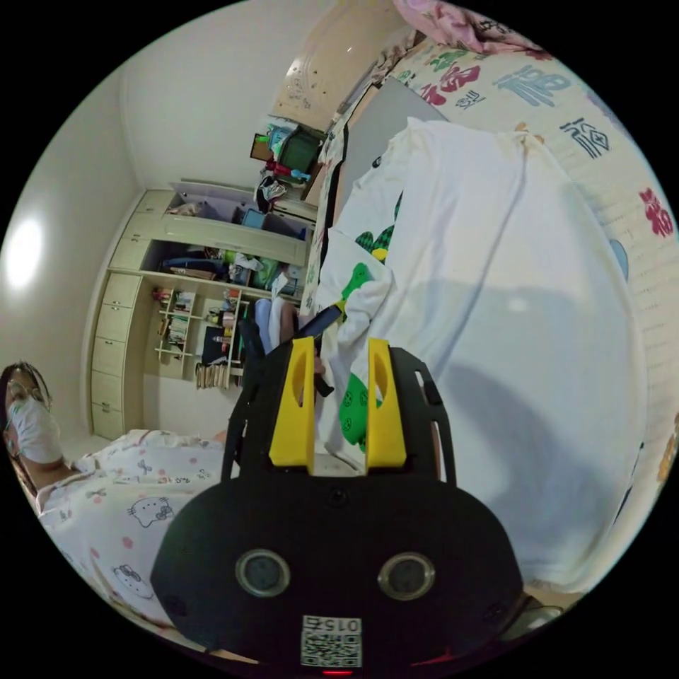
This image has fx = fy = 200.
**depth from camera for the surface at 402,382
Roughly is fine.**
About 0.09 m

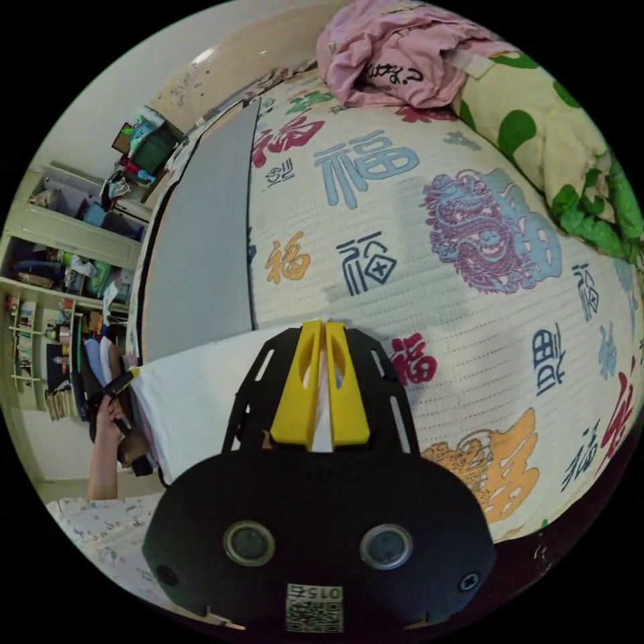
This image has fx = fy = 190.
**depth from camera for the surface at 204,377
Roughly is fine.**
About 0.29 m

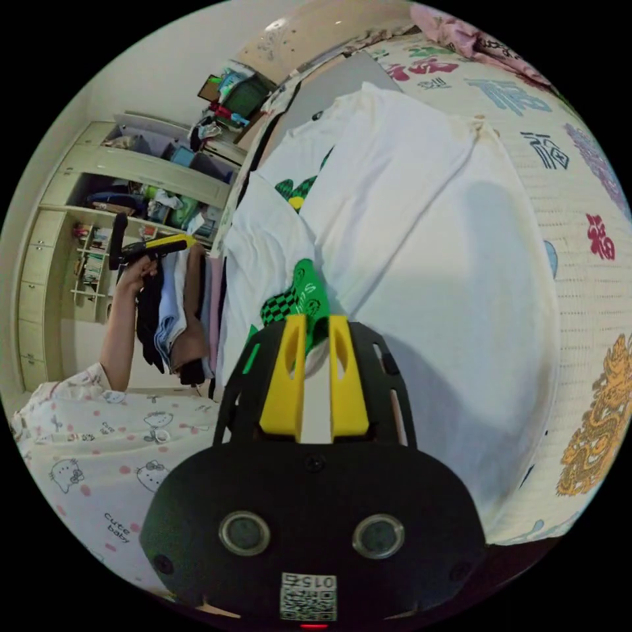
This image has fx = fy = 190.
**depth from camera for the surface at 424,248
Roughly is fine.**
About 0.16 m

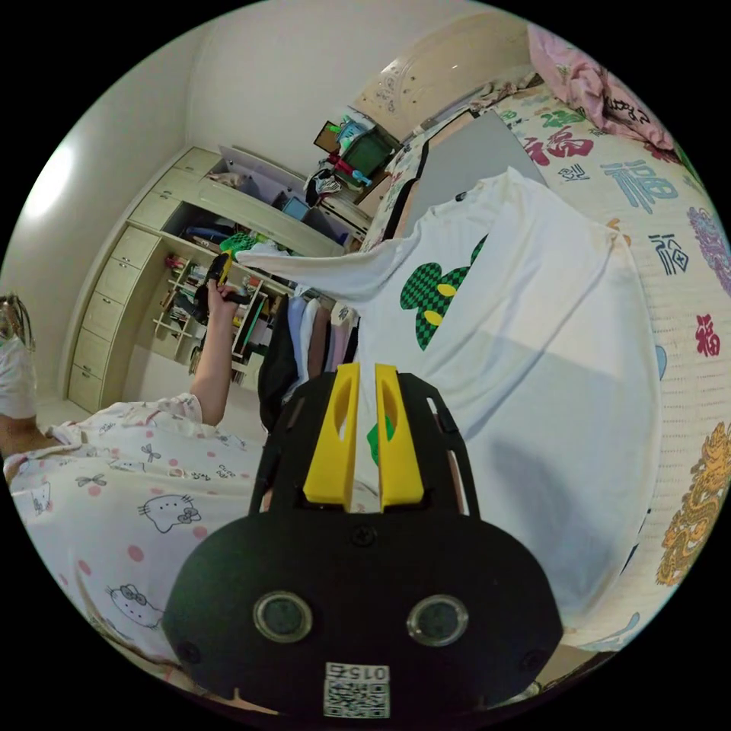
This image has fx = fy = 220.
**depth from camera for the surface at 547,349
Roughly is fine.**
About 0.21 m

